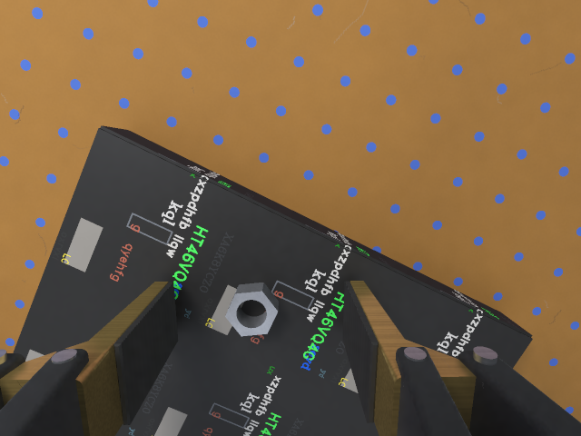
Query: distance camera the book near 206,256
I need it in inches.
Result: 4.7 in
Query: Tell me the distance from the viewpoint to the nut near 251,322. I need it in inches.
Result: 4.8 in
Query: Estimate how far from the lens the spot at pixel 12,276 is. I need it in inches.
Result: 5.6 in
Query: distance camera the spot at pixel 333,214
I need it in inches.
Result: 5.5 in
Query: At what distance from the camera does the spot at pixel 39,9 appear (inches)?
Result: 4.9 in
